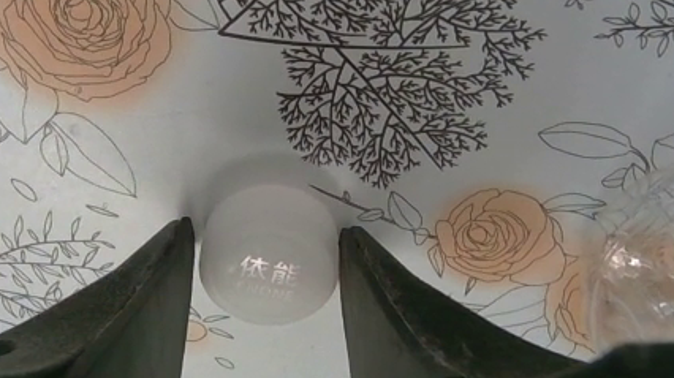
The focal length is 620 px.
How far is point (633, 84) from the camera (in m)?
0.13
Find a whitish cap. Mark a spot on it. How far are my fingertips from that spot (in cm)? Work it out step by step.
Where the fingertips would meet: at (263, 234), depth: about 14.9 cm
Whitish cap: at (268, 260), depth: about 13.8 cm
Forward = object depth - fingertip depth = 13.8 - 14.9 = -1.1 cm
Right of the fingertips: about 0.1 cm
Down from the fingertips: about 0.4 cm
Straight-line distance = sqrt(forward^2 + right^2 + down^2) = sqrt((-1.1)^2 + 0.1^2 + 0.4^2) = 1.2 cm
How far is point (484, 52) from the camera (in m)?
0.13
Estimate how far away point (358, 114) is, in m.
0.13
